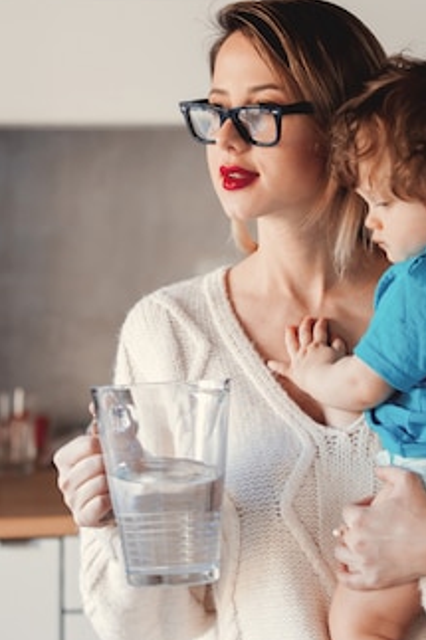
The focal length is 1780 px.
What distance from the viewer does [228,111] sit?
1.69 metres

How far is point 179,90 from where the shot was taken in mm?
2862

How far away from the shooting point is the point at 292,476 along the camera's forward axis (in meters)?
1.69

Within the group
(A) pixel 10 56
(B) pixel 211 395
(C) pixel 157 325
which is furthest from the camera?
(A) pixel 10 56

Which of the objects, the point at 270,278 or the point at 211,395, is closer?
the point at 211,395

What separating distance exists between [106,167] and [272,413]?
1.59 metres

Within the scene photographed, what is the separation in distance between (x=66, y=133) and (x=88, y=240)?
0.65 feet

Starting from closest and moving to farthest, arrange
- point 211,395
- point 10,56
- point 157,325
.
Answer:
point 211,395
point 157,325
point 10,56

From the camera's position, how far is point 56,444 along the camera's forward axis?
3.15m

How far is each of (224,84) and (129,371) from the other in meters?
0.30

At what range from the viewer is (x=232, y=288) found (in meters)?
1.83

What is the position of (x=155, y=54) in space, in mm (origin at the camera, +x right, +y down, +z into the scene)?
(-93, -427, 2857)

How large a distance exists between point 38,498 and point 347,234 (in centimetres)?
115

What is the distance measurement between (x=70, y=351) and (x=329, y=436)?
63.0 inches

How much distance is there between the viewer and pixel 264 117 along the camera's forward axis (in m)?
1.70

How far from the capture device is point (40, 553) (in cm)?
266

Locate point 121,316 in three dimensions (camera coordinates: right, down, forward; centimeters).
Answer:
(-17, -1, 327)

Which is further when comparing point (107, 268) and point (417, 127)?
point (107, 268)

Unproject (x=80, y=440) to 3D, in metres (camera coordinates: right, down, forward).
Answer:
(-0.12, 0.11, 1.62)

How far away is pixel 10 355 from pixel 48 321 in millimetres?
91

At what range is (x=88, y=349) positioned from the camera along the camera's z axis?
129 inches

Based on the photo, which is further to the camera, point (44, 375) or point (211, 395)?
point (44, 375)

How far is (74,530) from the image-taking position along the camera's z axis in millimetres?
2656
